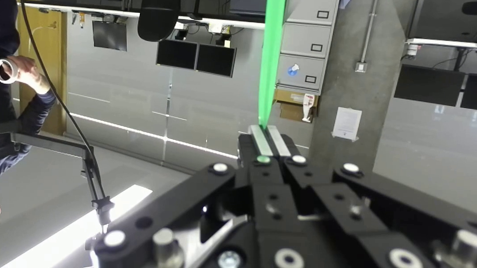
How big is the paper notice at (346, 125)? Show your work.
True span ≈ 30.5 cm
Edges: (344, 138), (351, 108)
Span in pixels = sqrt((351 - 344)^2 + (138 - 108)^2) = 31 px
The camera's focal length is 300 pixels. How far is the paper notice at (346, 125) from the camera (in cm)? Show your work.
Distance = focal length * true span / span in pixels = 300 * 30.5 / 31 = 295.2 cm
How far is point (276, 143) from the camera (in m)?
0.143
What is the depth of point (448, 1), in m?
2.689
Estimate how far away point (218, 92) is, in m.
3.772
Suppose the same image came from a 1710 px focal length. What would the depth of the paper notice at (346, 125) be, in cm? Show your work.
Distance = focal length * true span / span in pixels = 1710 * 30.5 / 31 = 1682.4 cm
